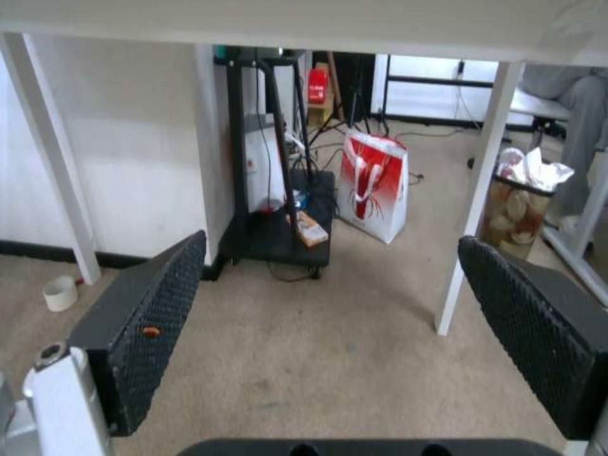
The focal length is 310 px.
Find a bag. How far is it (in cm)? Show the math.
Pixel: (372, 185)
Endpoints: (339, 182), (407, 191)
Apparent span = sqrt((407 - 339)^2 + (191 - 182)^2) = 69 px
True span: about 31.1 cm
Distance from the camera = focal length * true span / apparent span = 310 * 31.1 / 69 = 139.7 cm
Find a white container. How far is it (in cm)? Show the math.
Pixel: (60, 292)
Endpoints: (55, 278), (66, 308)
Apparent span = sqrt((66 - 55)^2 + (308 - 278)^2) = 32 px
True span: about 10.2 cm
Distance from the camera = focal length * true span / apparent span = 310 * 10.2 / 32 = 98.8 cm
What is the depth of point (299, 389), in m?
0.838
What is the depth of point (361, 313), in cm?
104.4
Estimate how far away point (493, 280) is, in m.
0.105
